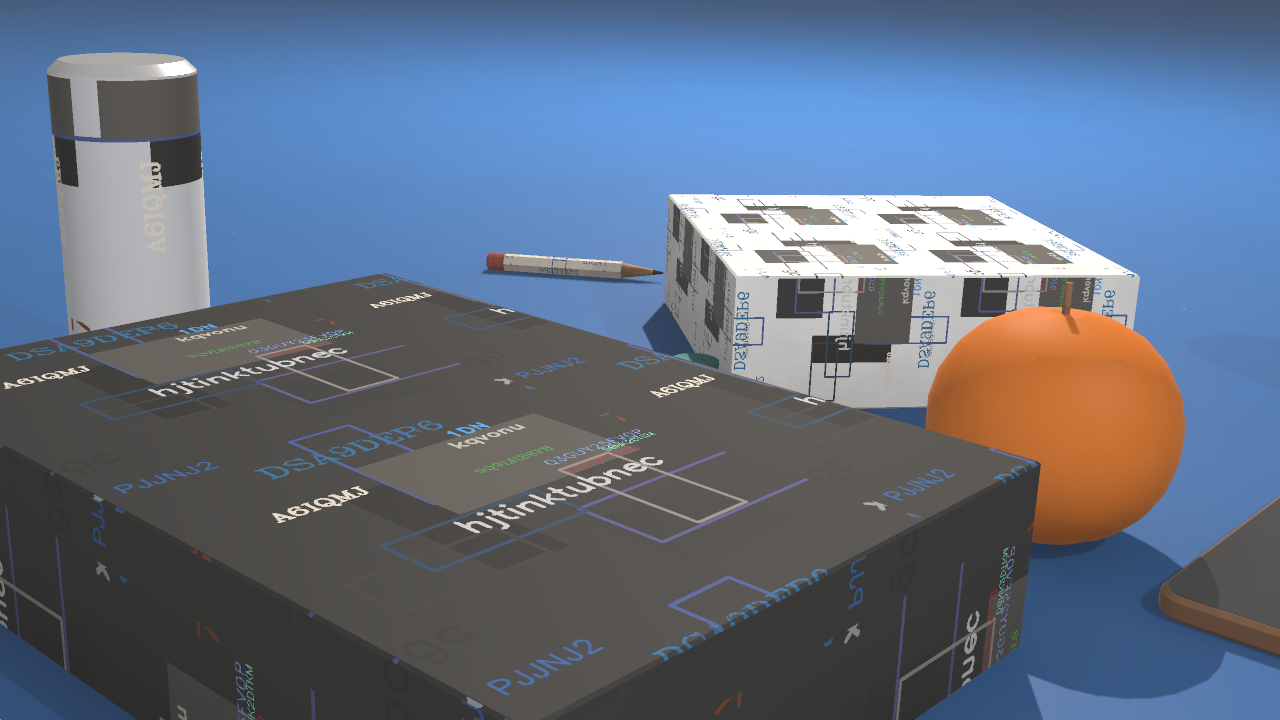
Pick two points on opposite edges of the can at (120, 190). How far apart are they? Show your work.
Actual size ~ 5.2 cm
Edge pixels: (57, 196), (202, 183)
Size in pixels = sqrt((202 - 57)**2 + (196 - 183)**2) = 146 px
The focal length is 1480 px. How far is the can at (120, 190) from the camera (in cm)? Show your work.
Distance = focal length * actual size / size in pixels = 1480 * 5.2 / 146 = 52.7 cm
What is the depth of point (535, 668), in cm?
28.1
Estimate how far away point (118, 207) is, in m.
0.542
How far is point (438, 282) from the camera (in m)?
0.786
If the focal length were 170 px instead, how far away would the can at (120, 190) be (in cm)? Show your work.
Distance = focal length * actual size / size in pixels = 170 * 5.2 / 146 = 6.1 cm
